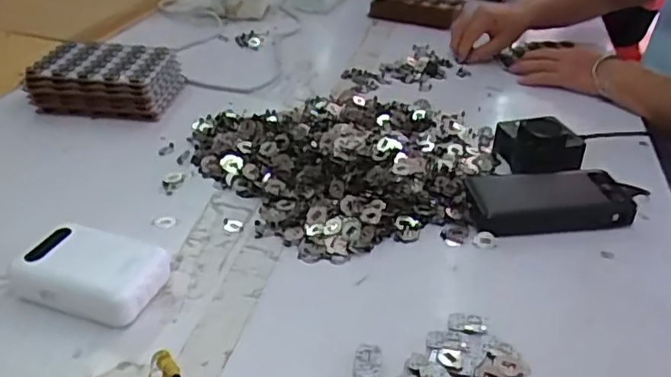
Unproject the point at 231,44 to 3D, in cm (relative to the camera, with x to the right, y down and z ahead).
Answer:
(-16.4, -22.7, 96.2)

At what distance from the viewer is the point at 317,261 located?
0.531 m

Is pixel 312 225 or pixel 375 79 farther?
pixel 375 79

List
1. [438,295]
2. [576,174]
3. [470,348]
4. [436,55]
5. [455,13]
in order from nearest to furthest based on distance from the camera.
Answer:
[470,348] < [438,295] < [576,174] < [436,55] < [455,13]

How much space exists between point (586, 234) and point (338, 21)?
657 millimetres

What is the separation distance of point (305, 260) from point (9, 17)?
1.137 m

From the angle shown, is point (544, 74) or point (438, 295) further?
point (544, 74)

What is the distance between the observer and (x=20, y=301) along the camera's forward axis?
0.477m

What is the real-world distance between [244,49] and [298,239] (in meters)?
0.490

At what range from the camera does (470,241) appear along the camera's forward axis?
555mm

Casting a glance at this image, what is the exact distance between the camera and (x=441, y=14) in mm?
1083

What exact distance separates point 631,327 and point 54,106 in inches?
26.07

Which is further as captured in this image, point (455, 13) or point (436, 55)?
point (455, 13)

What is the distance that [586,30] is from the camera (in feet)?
3.591

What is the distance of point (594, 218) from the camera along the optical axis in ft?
1.876

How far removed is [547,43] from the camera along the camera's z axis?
3.453 ft

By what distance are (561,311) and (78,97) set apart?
0.583m

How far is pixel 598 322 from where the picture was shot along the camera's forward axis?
0.478 meters

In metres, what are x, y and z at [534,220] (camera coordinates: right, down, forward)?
(0.186, 0.030, 0.561)

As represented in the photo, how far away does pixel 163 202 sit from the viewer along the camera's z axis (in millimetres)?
607

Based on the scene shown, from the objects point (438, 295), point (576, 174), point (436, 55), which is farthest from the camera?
point (436, 55)

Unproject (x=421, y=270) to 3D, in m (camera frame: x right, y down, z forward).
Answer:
(0.075, 0.071, 0.525)

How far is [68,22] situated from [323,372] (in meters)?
1.175
